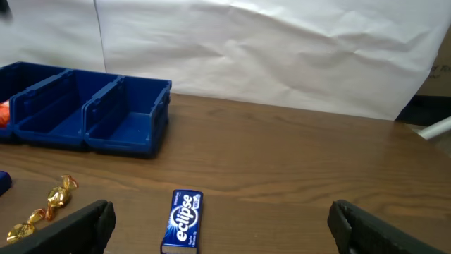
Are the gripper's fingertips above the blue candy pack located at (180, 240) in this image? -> Yes.
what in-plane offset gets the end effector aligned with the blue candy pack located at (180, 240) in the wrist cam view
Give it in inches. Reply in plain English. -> 1.8 in to the left and 5.3 in down, roughly.
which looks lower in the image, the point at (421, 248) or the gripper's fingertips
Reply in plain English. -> The point at (421, 248) is lower in the image.
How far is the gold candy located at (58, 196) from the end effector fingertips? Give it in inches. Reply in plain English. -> Distance is 10.4 in.
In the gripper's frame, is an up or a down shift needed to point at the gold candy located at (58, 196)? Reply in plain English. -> In the gripper's own frame, the vertical direction toward the gold candy located at (58, 196) is down.
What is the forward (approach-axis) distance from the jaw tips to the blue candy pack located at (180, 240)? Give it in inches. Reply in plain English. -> About 3.1 in along the axis.
